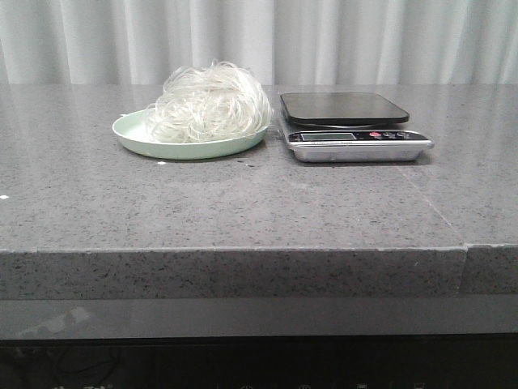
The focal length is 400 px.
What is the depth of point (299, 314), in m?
0.302
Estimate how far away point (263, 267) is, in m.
0.264
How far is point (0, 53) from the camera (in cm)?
91.5
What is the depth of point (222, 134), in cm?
40.1
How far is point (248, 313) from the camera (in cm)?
30.2
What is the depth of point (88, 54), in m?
0.834
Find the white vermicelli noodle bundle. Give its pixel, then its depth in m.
(218, 100), 0.413 m
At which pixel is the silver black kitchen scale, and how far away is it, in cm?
(317, 127), 44.4 cm
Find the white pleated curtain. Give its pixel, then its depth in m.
(43, 42), 0.861 m
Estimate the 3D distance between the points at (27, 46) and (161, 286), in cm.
79.7
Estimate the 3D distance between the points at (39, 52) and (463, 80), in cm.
90.9
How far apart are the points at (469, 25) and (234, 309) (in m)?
0.797
